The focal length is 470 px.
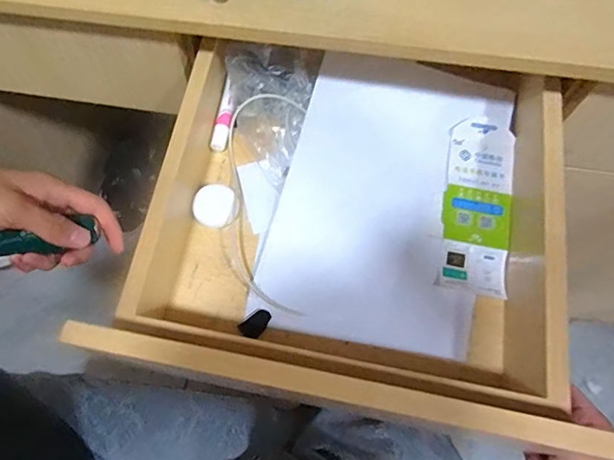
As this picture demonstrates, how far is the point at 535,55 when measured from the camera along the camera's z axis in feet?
1.35

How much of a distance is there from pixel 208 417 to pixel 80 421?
0.415 feet

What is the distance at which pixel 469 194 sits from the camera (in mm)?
500

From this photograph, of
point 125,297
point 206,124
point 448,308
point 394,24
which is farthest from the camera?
point 206,124

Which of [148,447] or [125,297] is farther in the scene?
[148,447]

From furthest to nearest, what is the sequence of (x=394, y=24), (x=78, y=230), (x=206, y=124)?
(x=206, y=124)
(x=394, y=24)
(x=78, y=230)

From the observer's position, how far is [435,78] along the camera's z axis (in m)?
0.54

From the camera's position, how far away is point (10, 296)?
1036 mm

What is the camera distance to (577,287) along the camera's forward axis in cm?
80.8

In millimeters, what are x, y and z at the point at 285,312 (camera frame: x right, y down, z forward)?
(-22, 81, 462)

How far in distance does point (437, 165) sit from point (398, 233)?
0.276 feet

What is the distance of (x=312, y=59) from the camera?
1.686 feet

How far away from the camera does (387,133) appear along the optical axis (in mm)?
522

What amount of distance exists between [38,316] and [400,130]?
0.91 metres

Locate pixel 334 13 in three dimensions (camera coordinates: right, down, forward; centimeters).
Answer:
(2.3, -19.2, 42.7)

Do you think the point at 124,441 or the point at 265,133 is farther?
the point at 265,133

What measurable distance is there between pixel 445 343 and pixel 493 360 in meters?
0.05

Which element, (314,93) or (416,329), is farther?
(314,93)

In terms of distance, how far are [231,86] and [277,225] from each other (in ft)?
0.54

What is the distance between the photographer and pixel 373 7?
42.8cm

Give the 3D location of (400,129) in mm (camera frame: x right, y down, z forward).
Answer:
(98, -108, 522)

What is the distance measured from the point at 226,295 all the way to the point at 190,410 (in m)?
0.13

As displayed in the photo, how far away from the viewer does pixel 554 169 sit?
449mm
